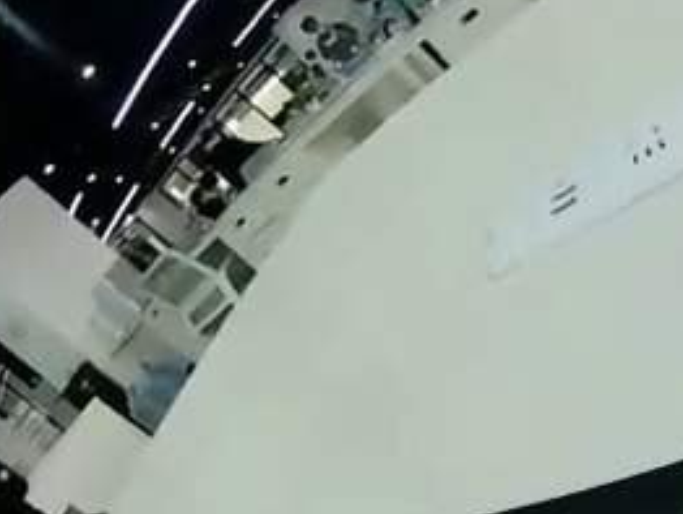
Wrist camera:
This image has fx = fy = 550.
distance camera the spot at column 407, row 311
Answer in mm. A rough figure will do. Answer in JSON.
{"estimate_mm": 264}
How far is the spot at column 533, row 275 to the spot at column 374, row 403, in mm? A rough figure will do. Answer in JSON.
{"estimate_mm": 83}
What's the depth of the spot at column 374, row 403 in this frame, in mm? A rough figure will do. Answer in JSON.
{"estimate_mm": 222}
